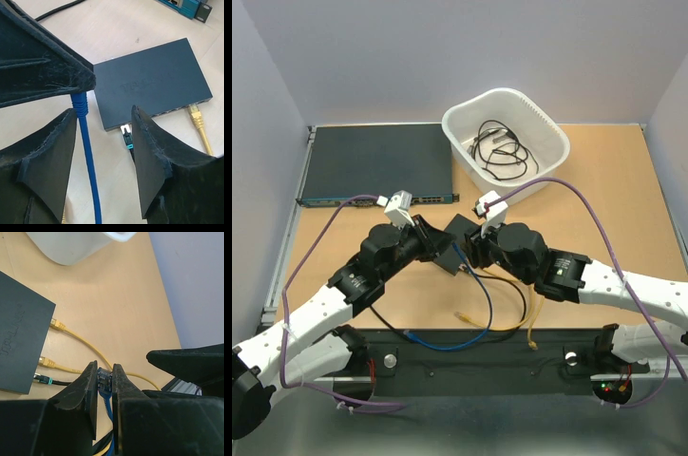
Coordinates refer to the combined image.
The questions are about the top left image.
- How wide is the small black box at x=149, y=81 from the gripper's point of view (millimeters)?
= 97
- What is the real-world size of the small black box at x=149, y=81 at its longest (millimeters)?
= 155
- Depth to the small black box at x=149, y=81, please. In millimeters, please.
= 340
